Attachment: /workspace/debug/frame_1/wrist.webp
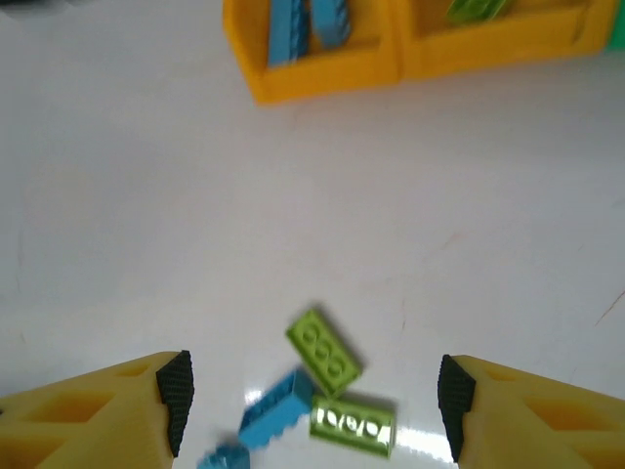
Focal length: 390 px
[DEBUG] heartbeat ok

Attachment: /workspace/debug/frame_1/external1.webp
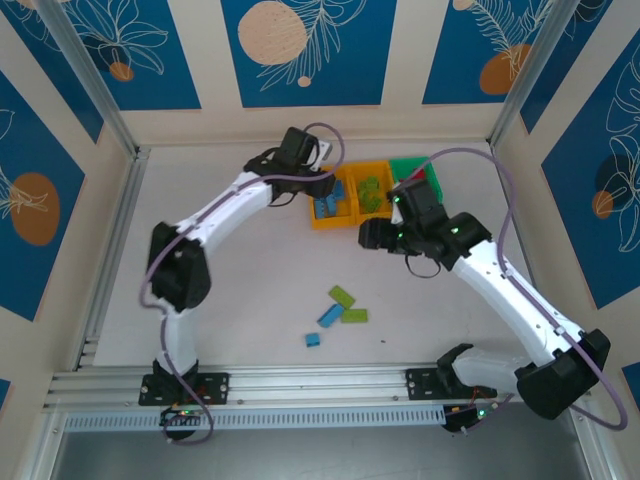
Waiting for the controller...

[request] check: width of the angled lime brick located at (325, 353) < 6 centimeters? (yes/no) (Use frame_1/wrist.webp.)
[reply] Yes.
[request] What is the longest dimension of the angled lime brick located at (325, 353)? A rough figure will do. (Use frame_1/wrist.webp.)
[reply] 6 centimeters.
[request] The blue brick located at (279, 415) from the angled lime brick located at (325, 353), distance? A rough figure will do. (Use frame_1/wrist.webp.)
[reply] 6 centimeters.
